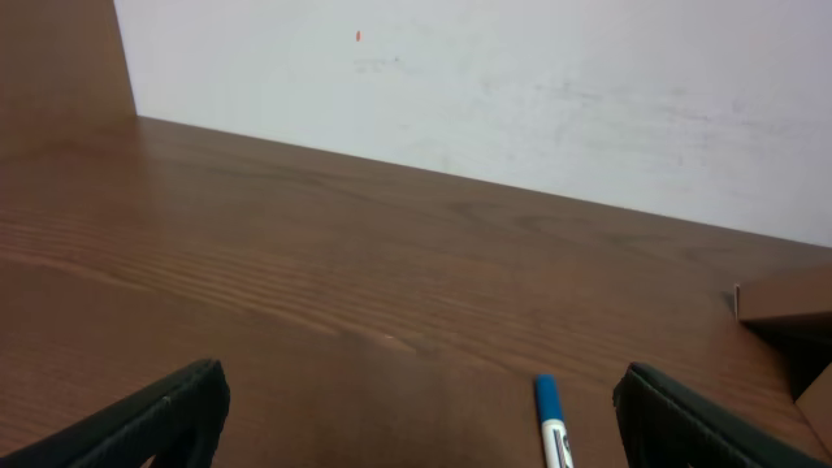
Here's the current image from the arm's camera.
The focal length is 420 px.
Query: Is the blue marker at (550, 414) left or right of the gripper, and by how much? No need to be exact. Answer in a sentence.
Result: The left/right gap between the gripper fingers and the blue marker at (550, 414) measures 3 inches to the right.
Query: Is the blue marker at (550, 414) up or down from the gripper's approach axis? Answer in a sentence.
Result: For pointing at the blue marker at (550, 414), the required vertical shift in the gripper's frame is down.
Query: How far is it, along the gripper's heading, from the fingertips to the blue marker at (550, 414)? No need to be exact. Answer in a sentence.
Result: Ignoring sideways offset, the blue marker at (550, 414) is ahead of the fingertips along the tool axis by 5 inches.
